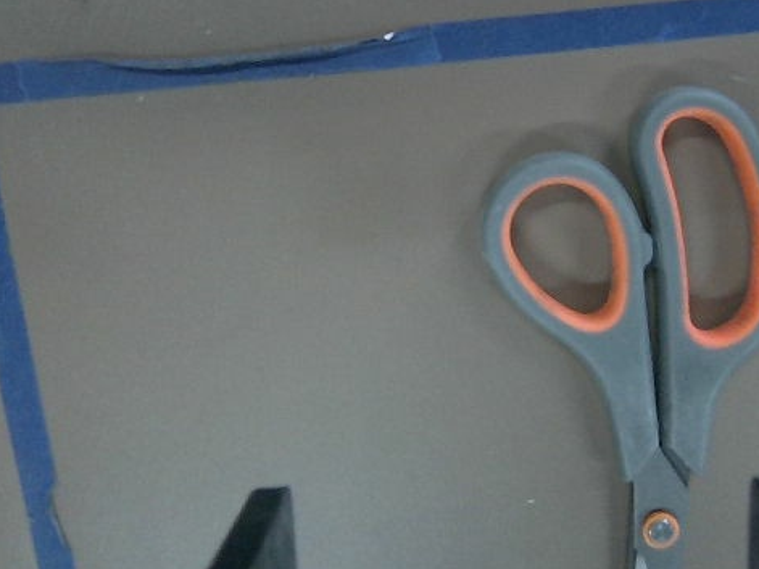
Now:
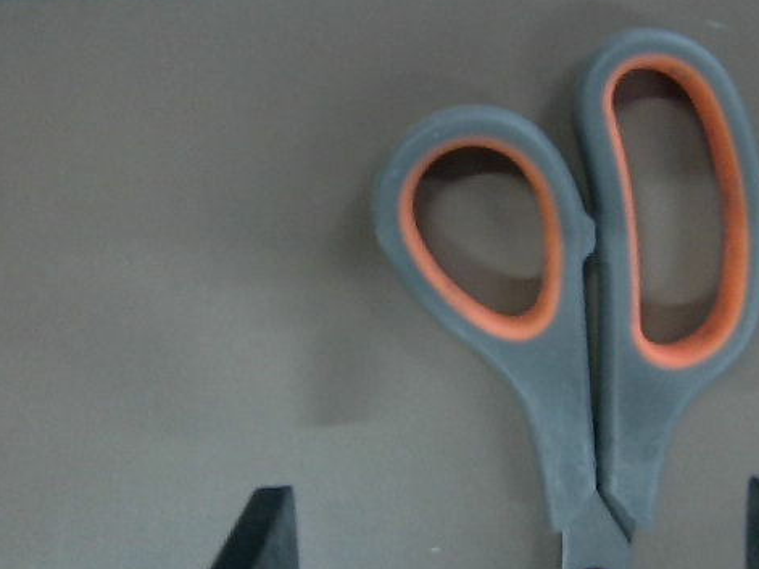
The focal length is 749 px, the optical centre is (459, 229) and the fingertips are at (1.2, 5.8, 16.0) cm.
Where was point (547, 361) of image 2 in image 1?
[618, 347]
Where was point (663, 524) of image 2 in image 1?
[712, 470]
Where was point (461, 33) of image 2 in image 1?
[543, 96]
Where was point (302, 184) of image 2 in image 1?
[422, 219]
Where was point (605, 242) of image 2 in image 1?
[660, 252]
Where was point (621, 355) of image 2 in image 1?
[675, 340]
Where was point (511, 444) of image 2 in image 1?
[589, 414]
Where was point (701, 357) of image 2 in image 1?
[738, 338]
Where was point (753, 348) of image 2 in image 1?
out of view
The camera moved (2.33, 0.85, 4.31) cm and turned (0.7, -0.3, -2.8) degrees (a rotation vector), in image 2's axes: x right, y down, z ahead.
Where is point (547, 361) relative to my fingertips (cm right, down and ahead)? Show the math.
Same point in image 1: (618, 347)
Lens distortion: small
With the camera's turn undone = (618, 347) rotated by (-0.7, 0.3, 2.8) degrees = (616, 364)
Parallax in x = 616 - 547 = 69 px
Pixels from centre = 616 - 459 = 157 px
Depth = (focal length * move right - pixels from centre * move ahead) / parallax = (749 * 2.33 - 157 * 4.31) / 69 = (1745.17 - 676.67) / 69 = 1068.5 / 69 = 15.5 cm
Right of the camera = (x - centre x) * depth / focal length = (547 - 459) * 15.5 / 749 = 1.8 cm
Down from the camera = (y - centre y) * depth / focal length = (361 - 229) * 15.5 / 749 = 2.7 cm
From the fingertips = (right, down, depth) - fingertips = (1.8, 2.7, 15.5) - (1.2, 5.8, 16.0) = (0.6, -3.1, -0.5) cm
If I closed now, would that point be between the fingertips? no
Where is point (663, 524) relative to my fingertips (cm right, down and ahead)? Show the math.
Same point in image 1: (712, 470)
Lens distortion: small
With the camera's turn undone = (712, 470) rotated by (-0.7, 0.3, 2.8) degrees = (705, 493)
Parallax in x = 705 - 663 = 42 px
Pixels from centre = 705 - 459 = 246 px
Depth = (focal length * move right - pixels from centre * move ahead) / parallax = (749 * 2.33 - 246 * 4.31) / 42 = (1745.17 - 1060.26) / 42 = 684.91 / 42 = 16.3 cm
Right of the camera = (x - centre x) * depth / focal length = (663 - 459) * 16.3 / 749 = 4.4 cm
Down from the camera = (y - centre y) * depth / focal length = (524 - 229) * 16.3 / 749 = 6.4 cm
From the fingertips = (right, down, depth) - fingertips = (4.4, 6.4, 16.3) - (1.2, 5.8, 16.0) = (3.2, 0.6, 0.3) cm
If I closed now, would that point be between the fingertips? maybe
